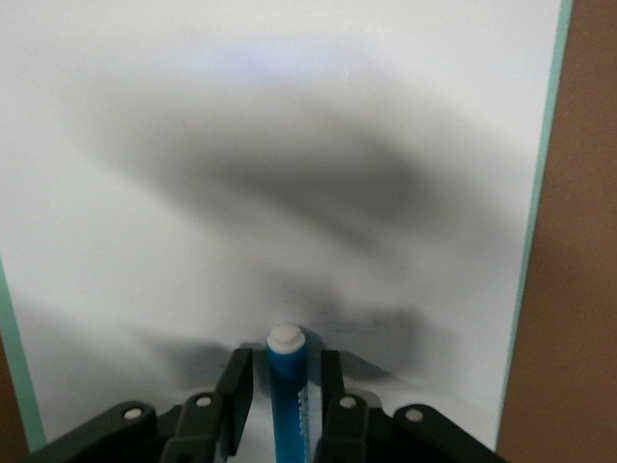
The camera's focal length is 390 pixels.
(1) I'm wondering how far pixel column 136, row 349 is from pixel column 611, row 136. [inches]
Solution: 8.0in
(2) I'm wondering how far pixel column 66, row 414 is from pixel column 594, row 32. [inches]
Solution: 10.4in
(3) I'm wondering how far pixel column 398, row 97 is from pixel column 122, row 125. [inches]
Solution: 3.9in
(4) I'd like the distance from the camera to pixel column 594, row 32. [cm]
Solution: 12.3cm
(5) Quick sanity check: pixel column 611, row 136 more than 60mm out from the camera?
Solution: yes
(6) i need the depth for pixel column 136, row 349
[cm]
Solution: 16.9cm
